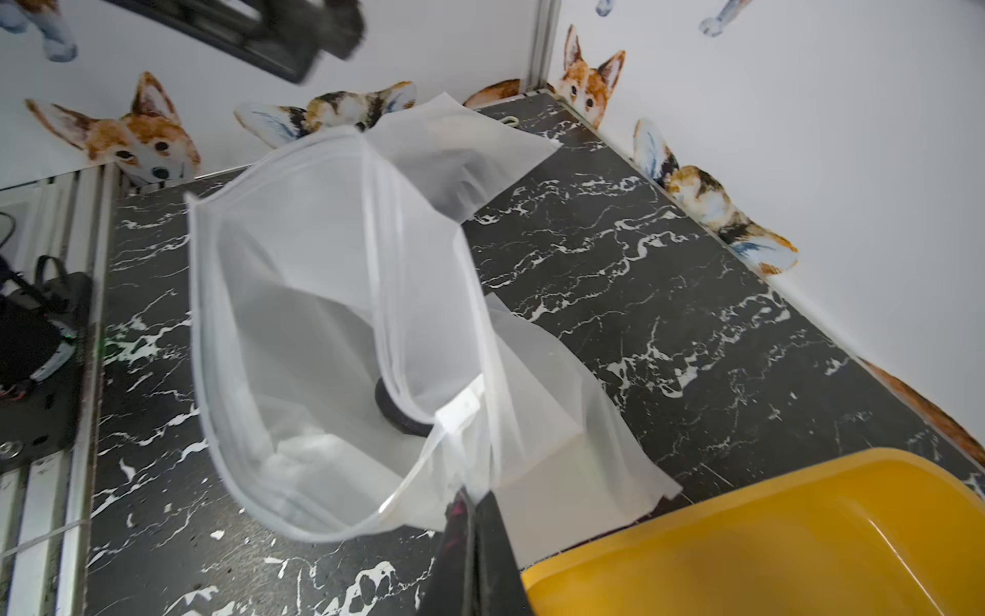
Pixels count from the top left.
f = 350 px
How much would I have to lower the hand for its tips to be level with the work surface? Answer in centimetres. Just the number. 21.3
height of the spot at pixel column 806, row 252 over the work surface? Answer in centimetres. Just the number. 3.4
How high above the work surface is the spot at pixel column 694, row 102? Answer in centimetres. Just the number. 9.5
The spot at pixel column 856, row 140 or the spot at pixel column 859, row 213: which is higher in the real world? spot at pixel column 856, row 140
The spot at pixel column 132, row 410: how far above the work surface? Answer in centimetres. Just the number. 0.0
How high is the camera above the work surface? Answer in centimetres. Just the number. 32.0
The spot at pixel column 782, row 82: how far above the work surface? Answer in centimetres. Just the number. 15.2
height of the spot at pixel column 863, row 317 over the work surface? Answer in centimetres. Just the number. 1.7
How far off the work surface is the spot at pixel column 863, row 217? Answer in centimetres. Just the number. 9.2
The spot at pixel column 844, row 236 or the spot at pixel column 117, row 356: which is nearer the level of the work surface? spot at pixel column 117, row 356
